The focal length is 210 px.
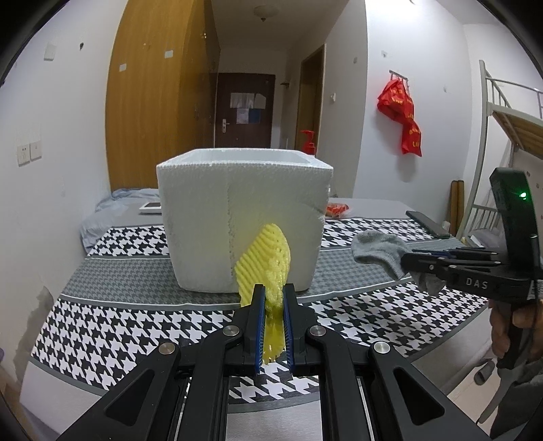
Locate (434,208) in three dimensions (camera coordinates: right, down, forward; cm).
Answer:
(169.8, -29.3, 170.1)

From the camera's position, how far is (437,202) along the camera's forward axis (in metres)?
1.67

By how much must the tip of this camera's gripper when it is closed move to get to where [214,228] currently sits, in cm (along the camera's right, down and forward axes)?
(-5.9, -4.3, 7.7)

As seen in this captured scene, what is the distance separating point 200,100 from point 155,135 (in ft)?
3.33

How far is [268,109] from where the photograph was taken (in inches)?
130.03

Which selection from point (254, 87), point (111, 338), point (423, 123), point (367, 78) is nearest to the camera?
point (111, 338)

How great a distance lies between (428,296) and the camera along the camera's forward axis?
0.26 m

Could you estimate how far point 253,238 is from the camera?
0.720 ft

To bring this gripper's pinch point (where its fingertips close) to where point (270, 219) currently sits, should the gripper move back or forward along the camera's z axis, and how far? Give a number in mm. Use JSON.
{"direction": "forward", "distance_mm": 81}

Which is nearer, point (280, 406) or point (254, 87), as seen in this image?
point (280, 406)

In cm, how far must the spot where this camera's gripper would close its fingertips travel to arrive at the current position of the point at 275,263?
2.5

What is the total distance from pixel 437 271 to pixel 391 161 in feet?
5.20

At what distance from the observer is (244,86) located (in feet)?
9.91

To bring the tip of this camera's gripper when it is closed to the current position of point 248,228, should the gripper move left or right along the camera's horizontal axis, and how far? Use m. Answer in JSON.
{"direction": "left", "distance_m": 0.025}

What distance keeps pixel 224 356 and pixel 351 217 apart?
494 millimetres

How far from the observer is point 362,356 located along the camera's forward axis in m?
0.07

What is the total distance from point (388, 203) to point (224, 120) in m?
3.51

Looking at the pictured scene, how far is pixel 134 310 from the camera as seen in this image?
0.21 m

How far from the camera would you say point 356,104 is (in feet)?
4.11

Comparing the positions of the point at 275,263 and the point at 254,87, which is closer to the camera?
the point at 275,263

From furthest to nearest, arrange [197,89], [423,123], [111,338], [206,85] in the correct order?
[206,85] → [197,89] → [423,123] → [111,338]

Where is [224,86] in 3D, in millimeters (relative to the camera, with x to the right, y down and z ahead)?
(-873, -2663, 2948)

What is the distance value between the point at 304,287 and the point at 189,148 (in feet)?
5.66

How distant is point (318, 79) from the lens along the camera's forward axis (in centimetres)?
190.4

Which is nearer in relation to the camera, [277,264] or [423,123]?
[277,264]

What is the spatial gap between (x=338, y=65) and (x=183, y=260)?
2065 mm

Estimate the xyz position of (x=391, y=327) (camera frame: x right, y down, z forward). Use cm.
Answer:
(14.7, 11.3, 21.2)
